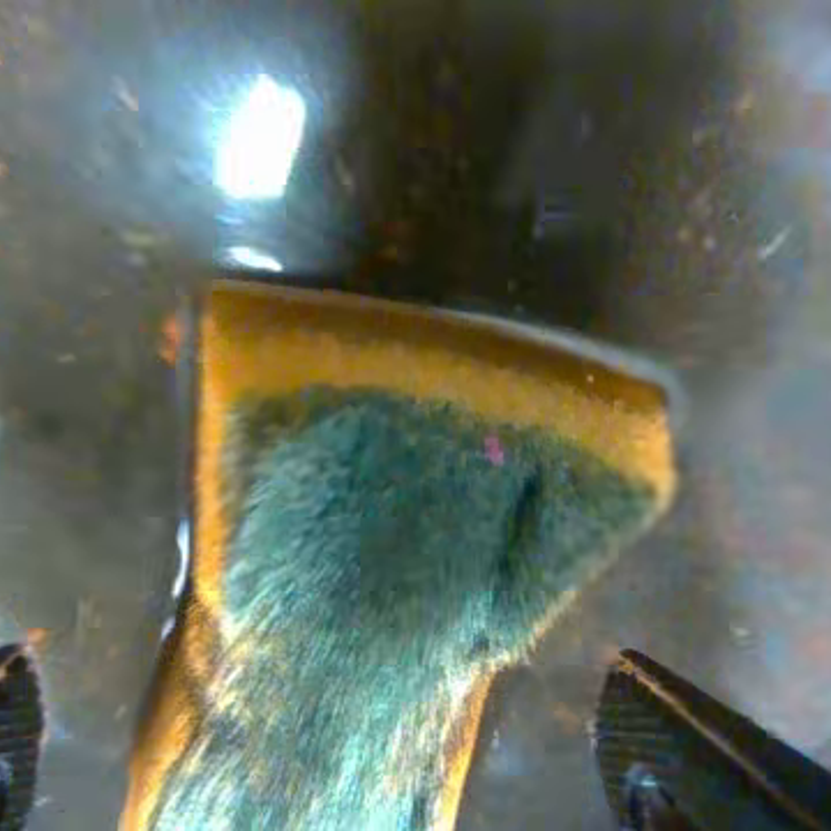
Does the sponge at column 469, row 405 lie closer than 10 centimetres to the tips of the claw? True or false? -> true
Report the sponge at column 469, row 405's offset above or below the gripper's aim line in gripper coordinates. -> 3.3 centimetres up
